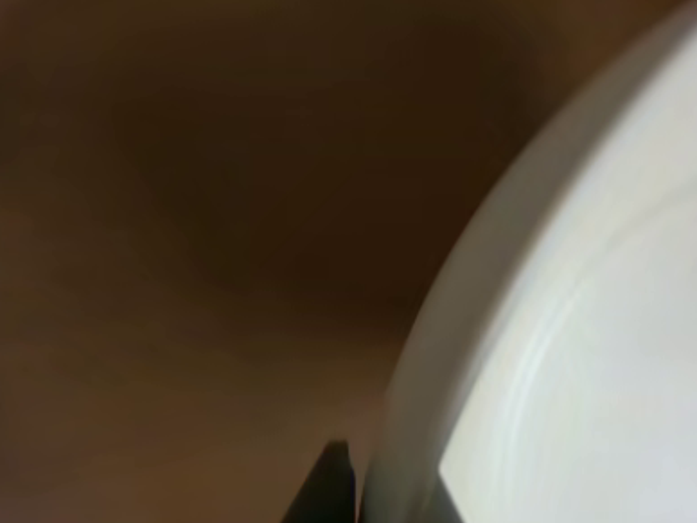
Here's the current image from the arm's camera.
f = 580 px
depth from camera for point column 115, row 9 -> 27.6 centimetres
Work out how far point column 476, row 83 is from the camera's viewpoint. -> 27.4 centimetres
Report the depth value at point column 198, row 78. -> 27.5 centimetres
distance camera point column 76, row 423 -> 27.0 centimetres
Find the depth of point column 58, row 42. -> 27.6 centimetres
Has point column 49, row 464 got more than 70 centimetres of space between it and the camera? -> no
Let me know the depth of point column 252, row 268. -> 27.2 centimetres
